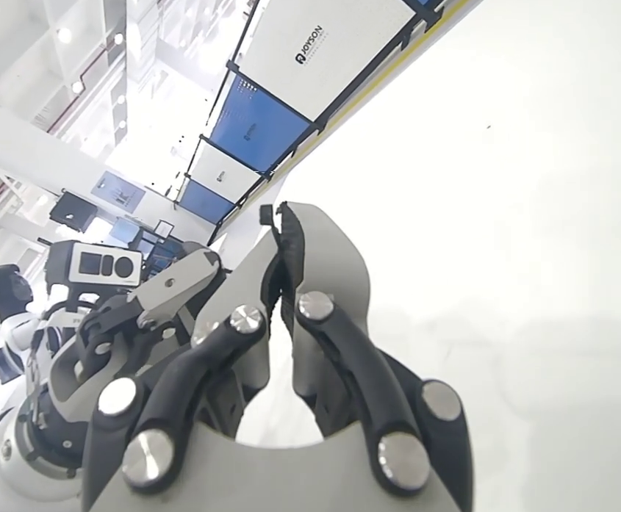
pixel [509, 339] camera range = 17.8 cm.
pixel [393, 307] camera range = 26.0 cm.
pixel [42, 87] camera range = 468.8 cm.
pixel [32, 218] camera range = 519.4 cm.
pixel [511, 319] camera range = 18.2 cm.
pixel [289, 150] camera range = 373.6 cm.
